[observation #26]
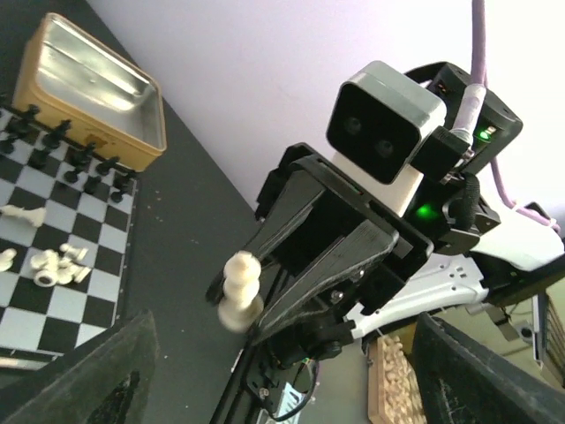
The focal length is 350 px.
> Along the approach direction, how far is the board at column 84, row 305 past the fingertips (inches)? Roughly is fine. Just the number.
8
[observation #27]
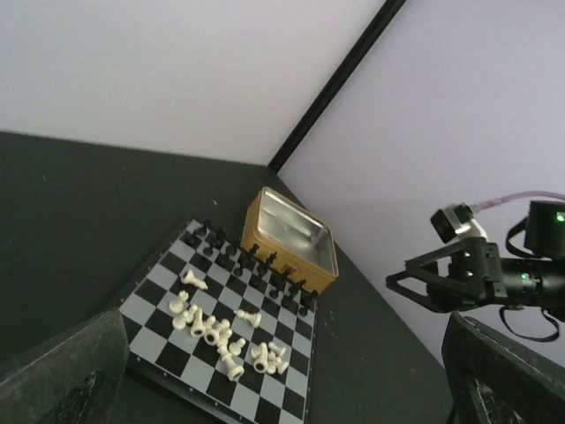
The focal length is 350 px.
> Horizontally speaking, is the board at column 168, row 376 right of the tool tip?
no
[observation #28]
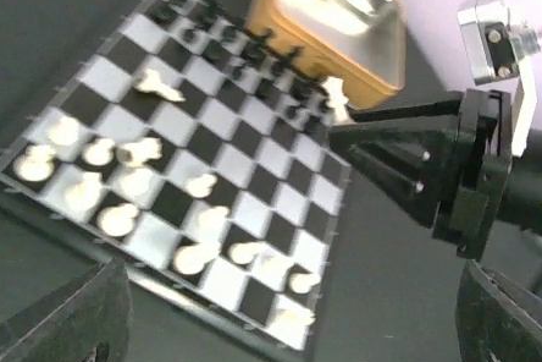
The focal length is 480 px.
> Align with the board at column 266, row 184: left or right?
left
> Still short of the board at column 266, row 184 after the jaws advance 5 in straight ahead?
yes
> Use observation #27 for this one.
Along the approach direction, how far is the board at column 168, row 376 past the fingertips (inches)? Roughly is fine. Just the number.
7
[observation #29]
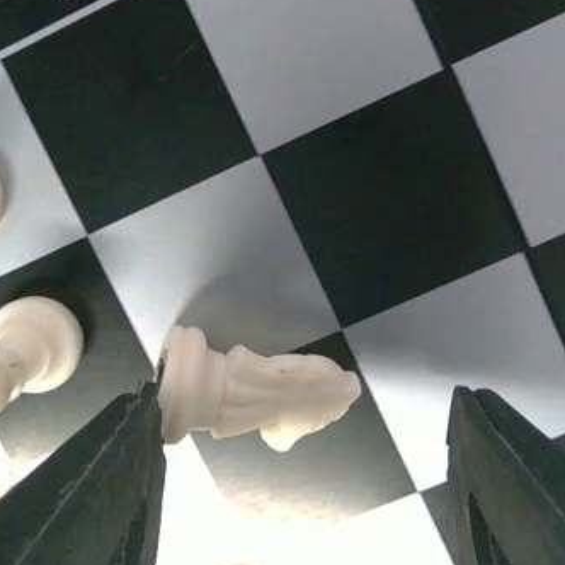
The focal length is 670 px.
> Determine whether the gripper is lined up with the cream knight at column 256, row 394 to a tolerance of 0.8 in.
yes
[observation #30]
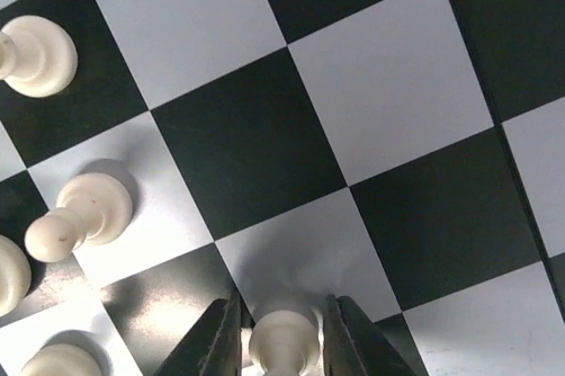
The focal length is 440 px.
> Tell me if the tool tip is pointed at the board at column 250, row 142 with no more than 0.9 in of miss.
no
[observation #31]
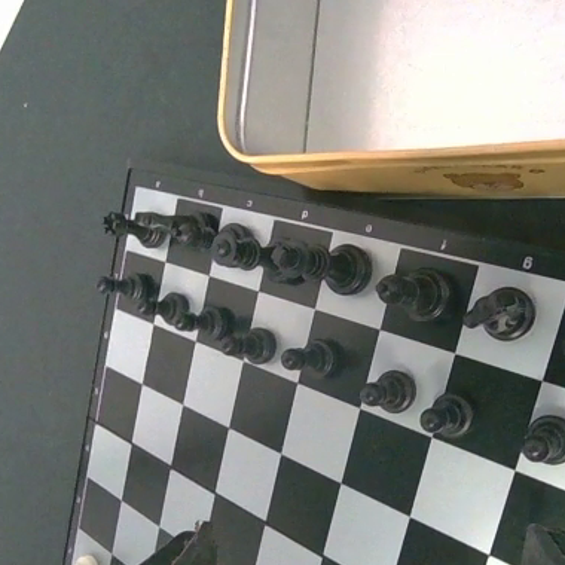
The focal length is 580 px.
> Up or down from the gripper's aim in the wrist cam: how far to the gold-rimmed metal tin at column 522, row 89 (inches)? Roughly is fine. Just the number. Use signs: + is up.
3
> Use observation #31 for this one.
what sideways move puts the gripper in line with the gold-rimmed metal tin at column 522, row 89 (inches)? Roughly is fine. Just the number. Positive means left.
-2
